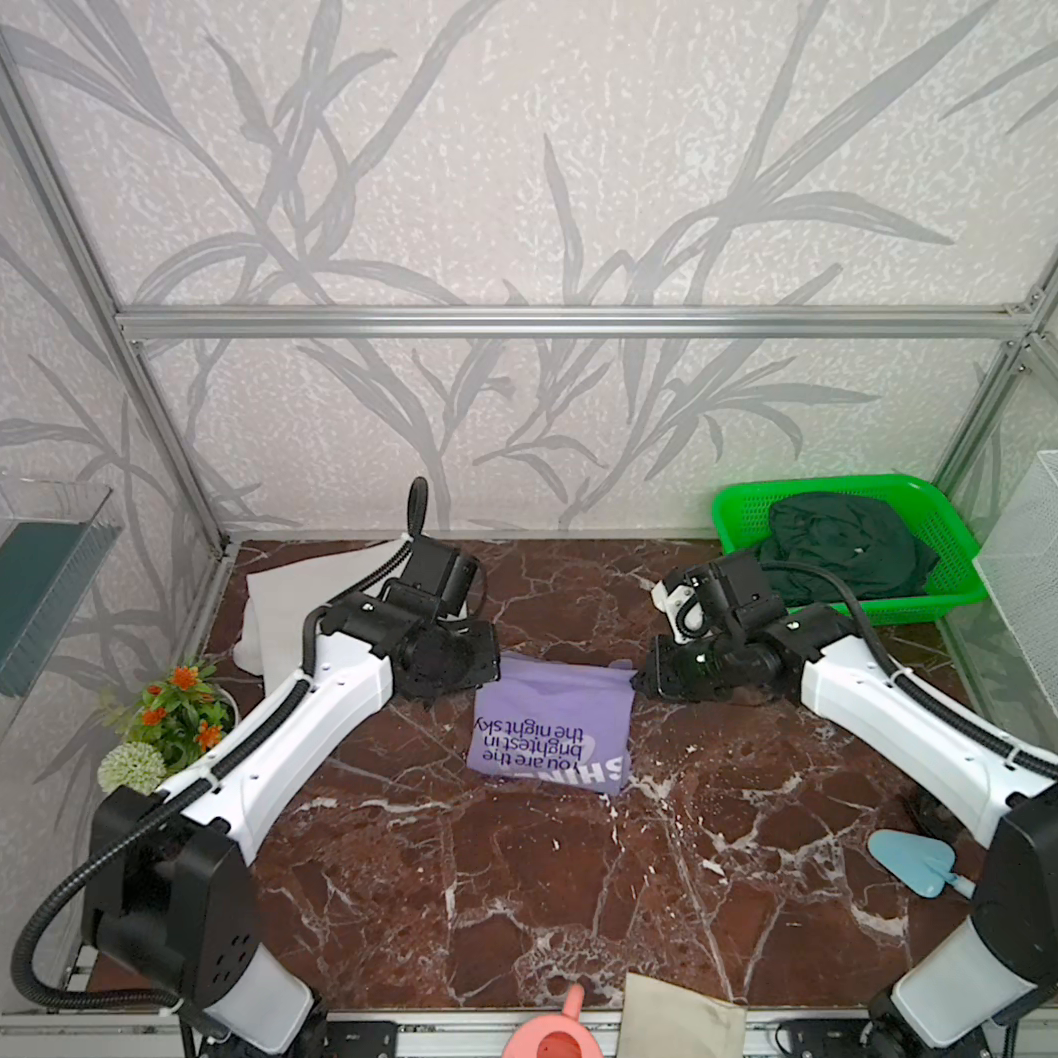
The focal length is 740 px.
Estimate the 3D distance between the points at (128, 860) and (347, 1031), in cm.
43.6
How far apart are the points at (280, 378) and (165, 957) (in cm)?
82.7
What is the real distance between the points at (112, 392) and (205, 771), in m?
0.761
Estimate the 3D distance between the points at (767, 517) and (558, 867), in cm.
65.8
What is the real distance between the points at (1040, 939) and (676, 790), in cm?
51.3
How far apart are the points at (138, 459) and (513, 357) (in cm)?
56.4
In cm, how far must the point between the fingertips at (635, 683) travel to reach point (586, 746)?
10.3
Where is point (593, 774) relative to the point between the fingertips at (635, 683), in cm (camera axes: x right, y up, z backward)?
-4.6, -11.7, -4.4
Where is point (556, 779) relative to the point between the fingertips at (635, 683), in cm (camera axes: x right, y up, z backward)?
-9.1, -12.5, -5.4
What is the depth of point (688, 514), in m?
1.258
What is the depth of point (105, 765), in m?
0.795
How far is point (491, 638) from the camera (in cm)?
75.8
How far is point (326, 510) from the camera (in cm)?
124.8
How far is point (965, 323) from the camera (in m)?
0.982
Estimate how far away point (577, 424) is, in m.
1.127
